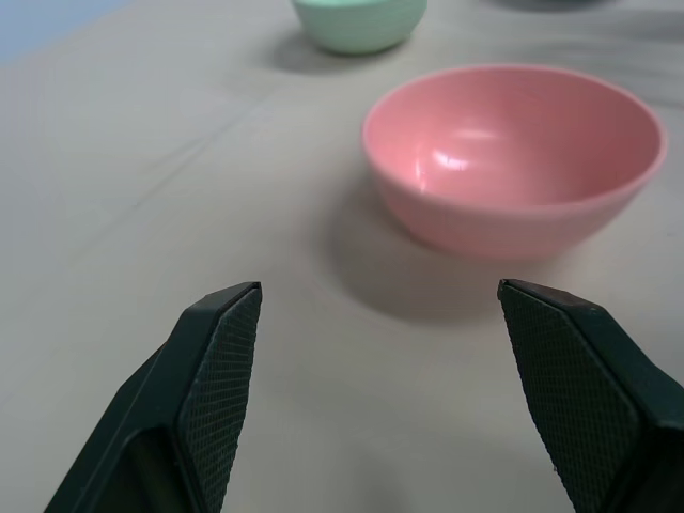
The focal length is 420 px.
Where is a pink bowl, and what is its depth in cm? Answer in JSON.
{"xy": [512, 153], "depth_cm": 24.5}
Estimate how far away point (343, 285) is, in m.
0.208
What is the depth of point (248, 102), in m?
0.351
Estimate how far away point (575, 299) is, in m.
0.080
